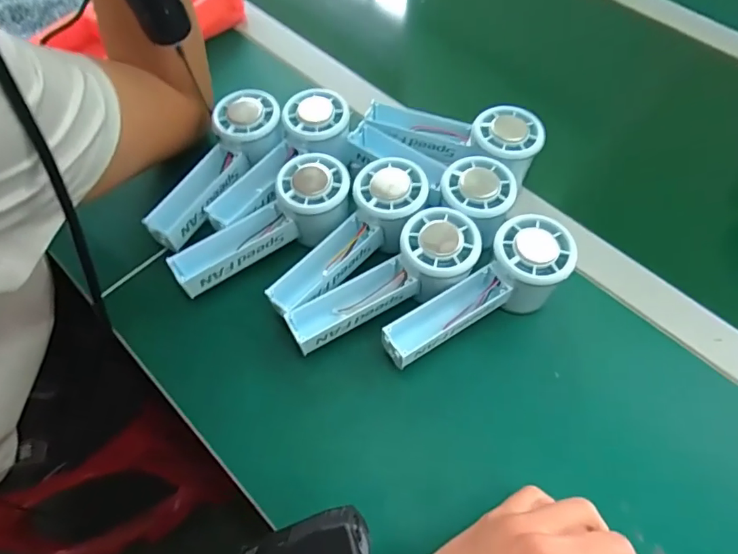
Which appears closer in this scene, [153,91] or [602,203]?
[153,91]

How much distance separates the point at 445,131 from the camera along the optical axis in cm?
42.7

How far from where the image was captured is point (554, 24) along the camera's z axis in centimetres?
105.9

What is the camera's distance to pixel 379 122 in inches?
16.92

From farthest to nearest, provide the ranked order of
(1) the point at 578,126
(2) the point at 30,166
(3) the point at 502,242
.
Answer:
(1) the point at 578,126 → (3) the point at 502,242 → (2) the point at 30,166

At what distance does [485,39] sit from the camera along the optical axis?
1166mm

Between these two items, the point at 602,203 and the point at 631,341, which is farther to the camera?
the point at 602,203

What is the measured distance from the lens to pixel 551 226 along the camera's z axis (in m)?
0.35

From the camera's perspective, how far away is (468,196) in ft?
1.20

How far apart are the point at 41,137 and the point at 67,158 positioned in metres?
0.02

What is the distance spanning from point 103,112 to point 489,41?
108.3cm

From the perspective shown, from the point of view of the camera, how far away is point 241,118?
40.8 cm

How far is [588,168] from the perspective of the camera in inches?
44.95

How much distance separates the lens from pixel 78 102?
0.28 m

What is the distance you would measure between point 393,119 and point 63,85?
25.4 centimetres

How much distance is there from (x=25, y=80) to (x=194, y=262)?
16.4 cm

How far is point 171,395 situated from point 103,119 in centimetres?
19.4

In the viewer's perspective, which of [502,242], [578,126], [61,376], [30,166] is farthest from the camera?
[578,126]

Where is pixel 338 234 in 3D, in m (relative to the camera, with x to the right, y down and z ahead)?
(-0.024, -0.033, 0.372)

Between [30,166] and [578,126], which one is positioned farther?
[578,126]

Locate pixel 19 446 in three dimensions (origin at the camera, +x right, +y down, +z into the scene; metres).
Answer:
(-0.340, 0.165, 0.468)

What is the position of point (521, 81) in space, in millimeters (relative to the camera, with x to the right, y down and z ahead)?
(369, -474, 1166)

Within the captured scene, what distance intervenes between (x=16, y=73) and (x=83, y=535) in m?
0.99
